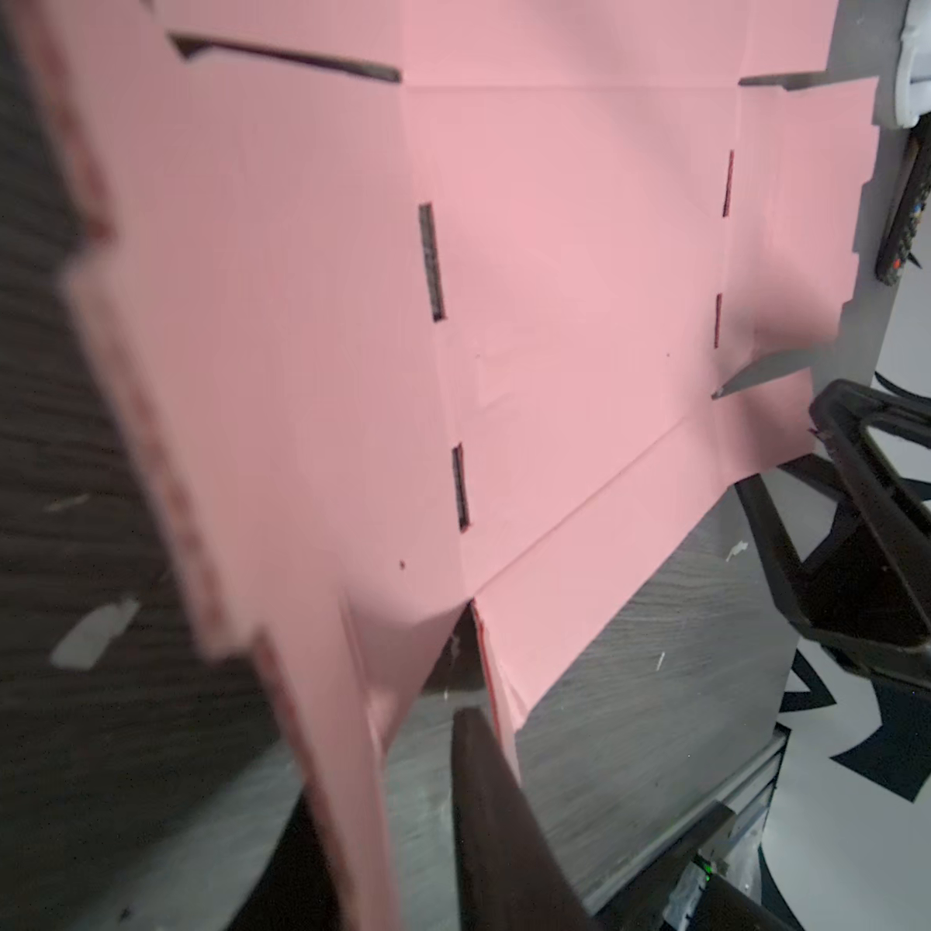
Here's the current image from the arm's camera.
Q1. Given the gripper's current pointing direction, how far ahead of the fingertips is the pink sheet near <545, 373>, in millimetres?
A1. 51

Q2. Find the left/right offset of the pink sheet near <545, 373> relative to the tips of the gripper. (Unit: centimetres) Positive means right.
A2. +3.3

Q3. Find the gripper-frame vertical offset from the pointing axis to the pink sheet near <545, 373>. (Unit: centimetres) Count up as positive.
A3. +4.8

